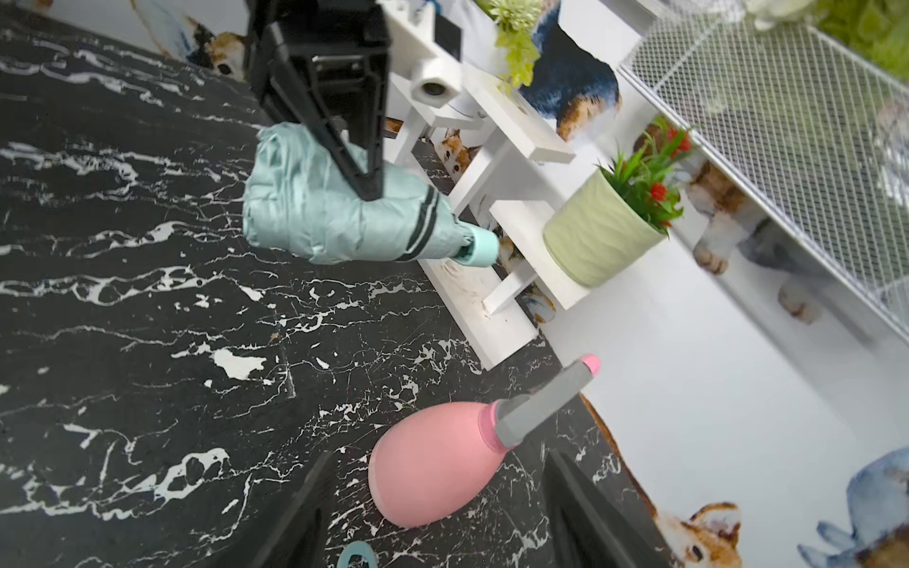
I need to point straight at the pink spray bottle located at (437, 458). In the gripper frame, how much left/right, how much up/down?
left 0.4 cm, down 11.8 cm
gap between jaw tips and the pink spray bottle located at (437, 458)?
~15.0 cm
